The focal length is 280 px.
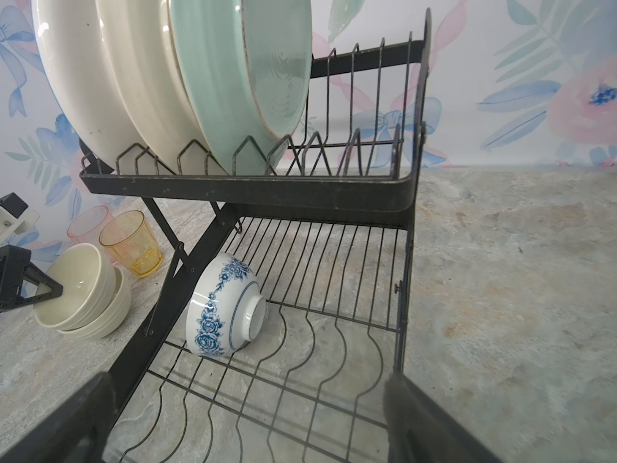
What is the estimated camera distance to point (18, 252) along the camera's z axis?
0.935 ft

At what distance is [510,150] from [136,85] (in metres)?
0.569

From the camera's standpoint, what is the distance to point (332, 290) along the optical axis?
1.323ft

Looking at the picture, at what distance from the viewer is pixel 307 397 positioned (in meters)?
0.297

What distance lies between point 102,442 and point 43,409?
425mm

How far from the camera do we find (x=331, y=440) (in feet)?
0.942

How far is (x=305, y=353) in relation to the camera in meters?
0.347

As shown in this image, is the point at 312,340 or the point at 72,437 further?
the point at 312,340

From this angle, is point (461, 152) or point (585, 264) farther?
point (461, 152)

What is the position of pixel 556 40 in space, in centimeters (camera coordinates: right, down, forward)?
(30.9, -23.0, 43.8)

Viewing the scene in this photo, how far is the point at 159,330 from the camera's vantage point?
33.4 cm

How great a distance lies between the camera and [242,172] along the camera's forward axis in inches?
7.41

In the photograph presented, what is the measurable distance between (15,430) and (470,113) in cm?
79.5

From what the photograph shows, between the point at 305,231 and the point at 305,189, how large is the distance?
33.1cm

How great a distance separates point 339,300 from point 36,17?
0.379m

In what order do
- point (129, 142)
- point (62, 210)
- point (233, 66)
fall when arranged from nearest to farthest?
point (233, 66), point (129, 142), point (62, 210)

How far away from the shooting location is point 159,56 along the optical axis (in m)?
0.156

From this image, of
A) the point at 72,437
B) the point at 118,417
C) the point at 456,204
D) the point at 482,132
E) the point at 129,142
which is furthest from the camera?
the point at 482,132

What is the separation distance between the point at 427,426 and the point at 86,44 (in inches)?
9.93

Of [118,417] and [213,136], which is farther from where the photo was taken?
[118,417]

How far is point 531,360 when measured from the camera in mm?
326

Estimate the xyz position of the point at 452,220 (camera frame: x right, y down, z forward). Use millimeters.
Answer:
(199, -16, 462)

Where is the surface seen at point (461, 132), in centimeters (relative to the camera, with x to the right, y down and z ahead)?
(24.5, -15.6, 53.5)
